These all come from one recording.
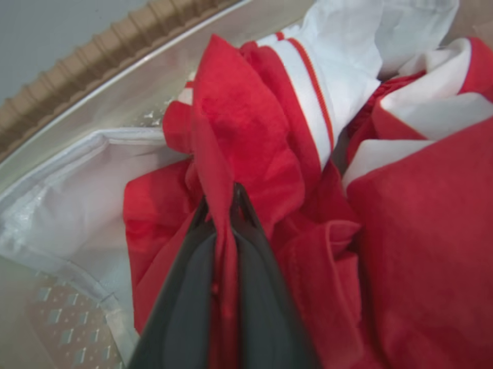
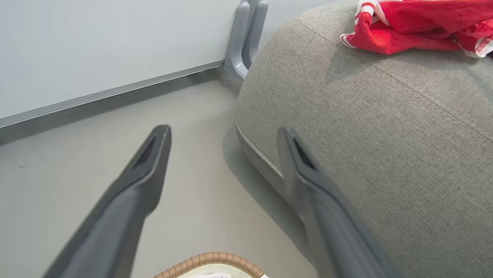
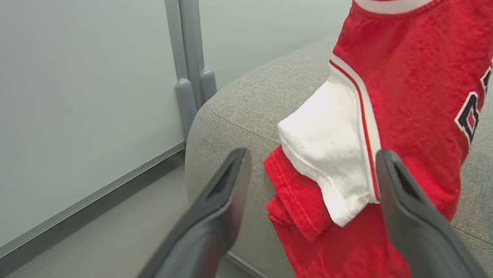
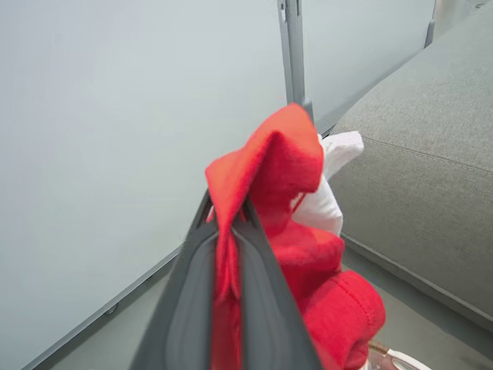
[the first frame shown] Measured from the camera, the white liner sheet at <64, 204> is 10.8 cm away.
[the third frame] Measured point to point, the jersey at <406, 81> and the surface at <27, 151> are 58.1 cm apart.
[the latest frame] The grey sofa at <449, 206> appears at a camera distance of 35.4 cm.
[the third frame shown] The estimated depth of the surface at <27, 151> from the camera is 55.8 cm.
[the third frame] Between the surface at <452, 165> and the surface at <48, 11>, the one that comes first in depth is the surface at <452, 165>.
